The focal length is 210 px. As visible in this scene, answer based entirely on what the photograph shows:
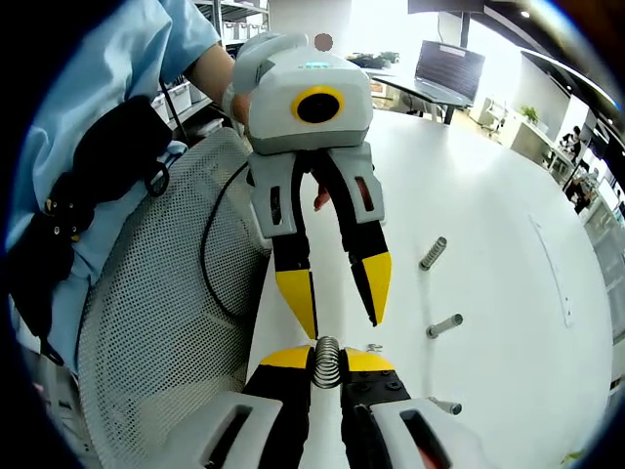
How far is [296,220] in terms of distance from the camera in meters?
0.13

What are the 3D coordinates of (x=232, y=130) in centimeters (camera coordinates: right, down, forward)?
(-12.4, -16.5, 23.6)

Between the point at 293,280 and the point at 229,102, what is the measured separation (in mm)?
189

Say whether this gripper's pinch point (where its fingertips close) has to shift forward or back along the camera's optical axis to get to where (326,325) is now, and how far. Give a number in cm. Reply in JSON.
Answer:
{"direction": "forward", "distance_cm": 9.0}

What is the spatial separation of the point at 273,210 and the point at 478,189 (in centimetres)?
45.4

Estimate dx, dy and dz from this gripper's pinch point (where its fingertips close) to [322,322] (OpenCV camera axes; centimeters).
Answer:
(-0.3, 2.0, 9.2)

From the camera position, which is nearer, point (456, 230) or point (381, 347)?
point (381, 347)

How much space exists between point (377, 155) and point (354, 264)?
35.3 cm

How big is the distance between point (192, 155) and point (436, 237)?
1.151 ft

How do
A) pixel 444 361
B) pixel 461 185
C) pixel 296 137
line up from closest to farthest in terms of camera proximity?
1. pixel 296 137
2. pixel 444 361
3. pixel 461 185

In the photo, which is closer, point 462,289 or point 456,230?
point 462,289

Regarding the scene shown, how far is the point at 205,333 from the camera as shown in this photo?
0.19 m

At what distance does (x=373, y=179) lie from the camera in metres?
0.14

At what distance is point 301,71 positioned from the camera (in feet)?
0.23

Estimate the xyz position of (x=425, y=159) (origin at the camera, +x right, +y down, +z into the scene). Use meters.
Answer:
(0.238, -0.205, 0.403)

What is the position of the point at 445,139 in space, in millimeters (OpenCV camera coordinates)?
(377, -334, 485)

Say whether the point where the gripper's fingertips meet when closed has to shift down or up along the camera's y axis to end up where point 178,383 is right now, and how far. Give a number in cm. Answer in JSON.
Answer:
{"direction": "down", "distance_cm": 7.6}

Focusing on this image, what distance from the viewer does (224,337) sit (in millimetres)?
210

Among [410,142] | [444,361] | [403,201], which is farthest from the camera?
[410,142]

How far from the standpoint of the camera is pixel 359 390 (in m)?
0.07

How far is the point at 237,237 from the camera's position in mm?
259

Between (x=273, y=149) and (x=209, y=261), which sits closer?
(x=273, y=149)

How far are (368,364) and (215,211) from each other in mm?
238

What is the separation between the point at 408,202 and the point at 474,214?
0.464 ft

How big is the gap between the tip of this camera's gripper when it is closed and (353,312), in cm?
10.4

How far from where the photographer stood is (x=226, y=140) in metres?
0.23

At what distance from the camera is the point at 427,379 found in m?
0.17
